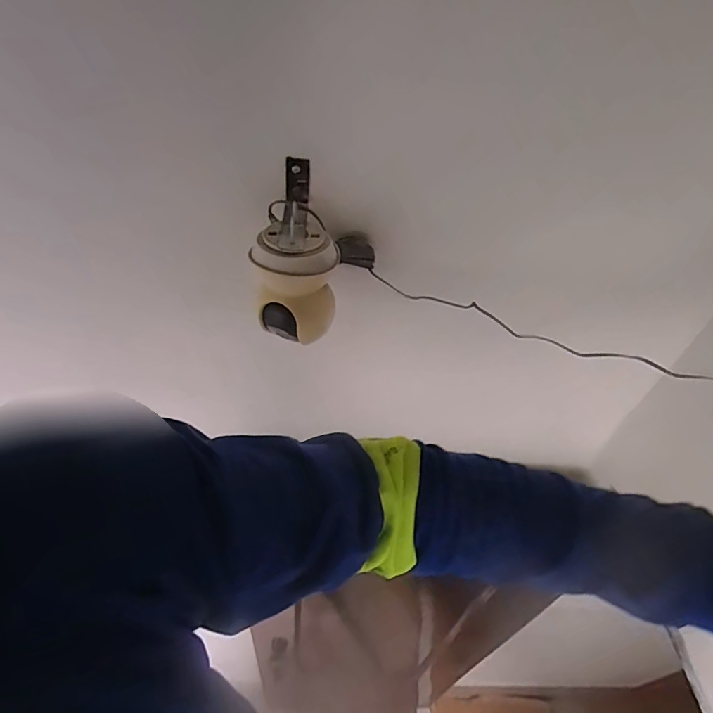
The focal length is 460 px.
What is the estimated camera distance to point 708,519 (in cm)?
27.4

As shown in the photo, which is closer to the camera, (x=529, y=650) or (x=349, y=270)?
(x=349, y=270)

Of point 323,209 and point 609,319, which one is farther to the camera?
point 609,319

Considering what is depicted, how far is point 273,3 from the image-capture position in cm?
21.4

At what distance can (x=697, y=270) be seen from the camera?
0.54m

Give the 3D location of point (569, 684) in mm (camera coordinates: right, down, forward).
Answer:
(997, 1537, 2161)

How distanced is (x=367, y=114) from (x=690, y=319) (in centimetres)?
47.1

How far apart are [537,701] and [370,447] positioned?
2.60 meters

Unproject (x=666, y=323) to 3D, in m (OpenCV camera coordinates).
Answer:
(0.392, -0.042, 0.582)

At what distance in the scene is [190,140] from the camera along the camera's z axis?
0.35m

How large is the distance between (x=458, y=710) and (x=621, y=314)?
98.24 inches

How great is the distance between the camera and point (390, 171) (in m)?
0.50

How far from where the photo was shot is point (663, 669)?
1.99 metres

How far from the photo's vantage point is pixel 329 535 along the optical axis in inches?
10.49

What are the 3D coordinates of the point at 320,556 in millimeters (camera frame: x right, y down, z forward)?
(-21, 116, 268)

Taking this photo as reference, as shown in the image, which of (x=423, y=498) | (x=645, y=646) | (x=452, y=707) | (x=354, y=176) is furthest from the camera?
(x=452, y=707)

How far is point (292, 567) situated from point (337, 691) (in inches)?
79.79

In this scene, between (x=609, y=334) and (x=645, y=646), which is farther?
(x=645, y=646)

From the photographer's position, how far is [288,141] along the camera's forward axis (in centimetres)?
40.4

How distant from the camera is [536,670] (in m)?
2.23

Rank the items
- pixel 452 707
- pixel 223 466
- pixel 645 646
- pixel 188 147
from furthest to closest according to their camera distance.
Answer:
pixel 452 707, pixel 645 646, pixel 188 147, pixel 223 466

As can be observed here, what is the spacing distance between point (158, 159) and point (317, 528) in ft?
1.00

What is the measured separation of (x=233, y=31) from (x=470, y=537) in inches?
12.38
